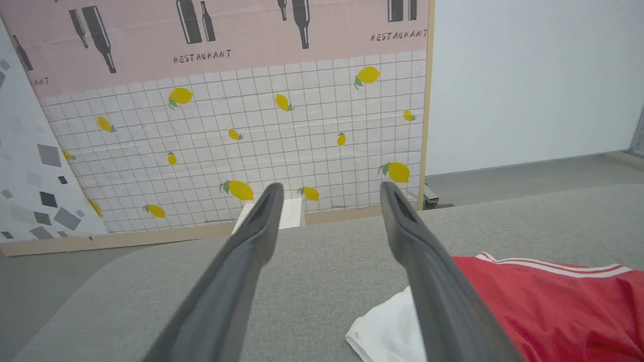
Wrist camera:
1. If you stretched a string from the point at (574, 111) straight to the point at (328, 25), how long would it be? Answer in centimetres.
118.8
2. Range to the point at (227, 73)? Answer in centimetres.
76.9
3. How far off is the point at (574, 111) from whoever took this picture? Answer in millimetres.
1060
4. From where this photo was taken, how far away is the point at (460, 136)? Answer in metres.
1.089
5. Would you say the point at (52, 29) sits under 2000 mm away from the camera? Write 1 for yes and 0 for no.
1
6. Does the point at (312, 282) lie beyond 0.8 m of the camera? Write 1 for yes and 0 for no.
0
